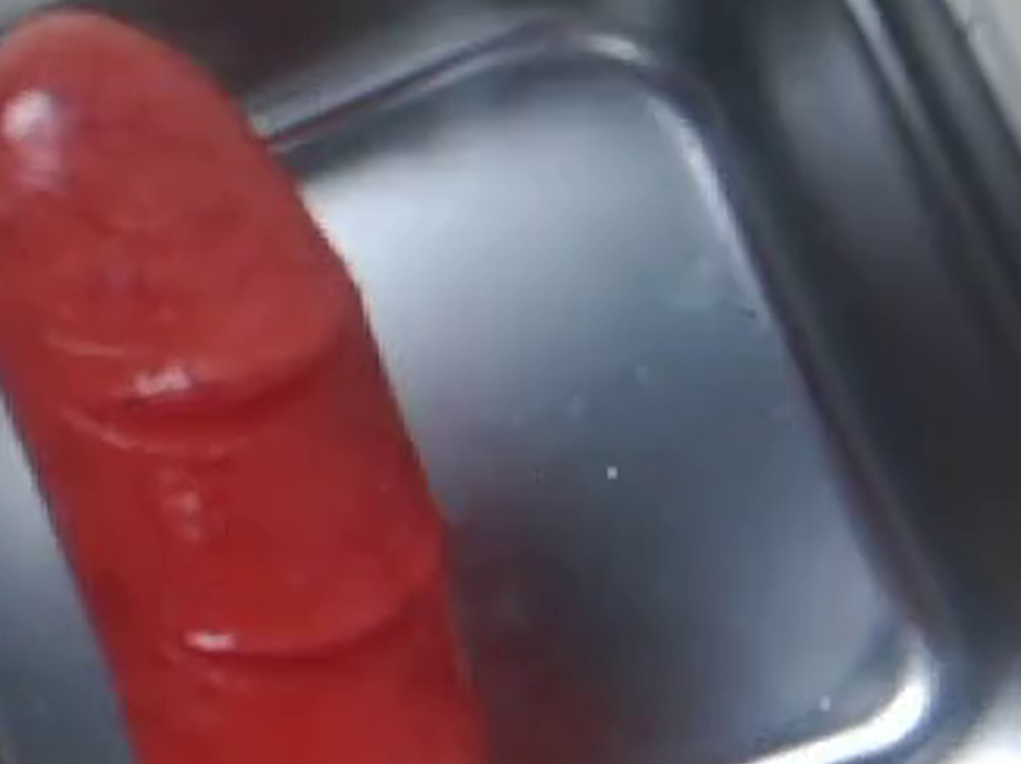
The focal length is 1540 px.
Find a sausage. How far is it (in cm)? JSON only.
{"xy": [239, 740], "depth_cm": 10.3}
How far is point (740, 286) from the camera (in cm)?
19.5
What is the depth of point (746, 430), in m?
0.20
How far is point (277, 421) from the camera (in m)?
0.10
